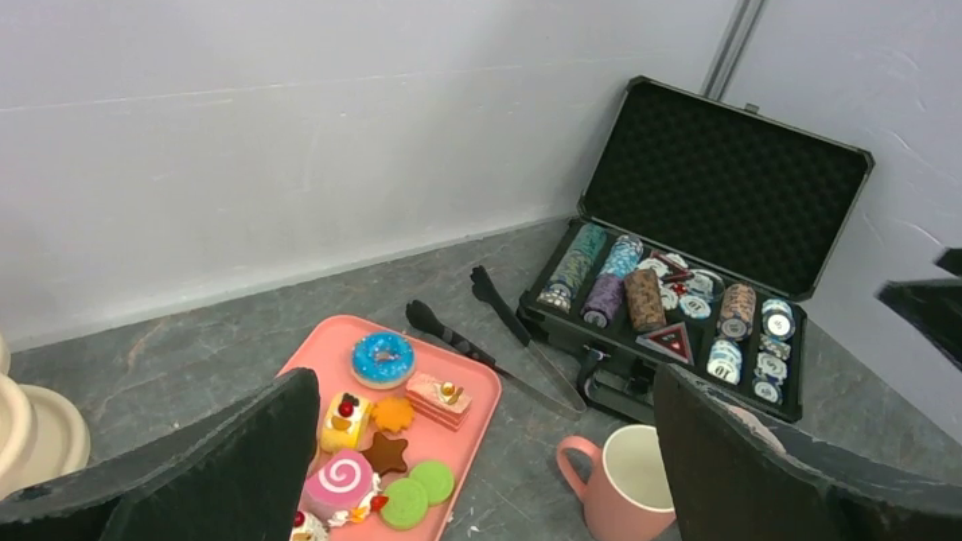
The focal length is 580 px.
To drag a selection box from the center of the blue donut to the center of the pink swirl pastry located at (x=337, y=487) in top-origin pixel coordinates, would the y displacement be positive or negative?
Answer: Positive.
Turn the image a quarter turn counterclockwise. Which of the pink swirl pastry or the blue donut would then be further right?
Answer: The pink swirl pastry.
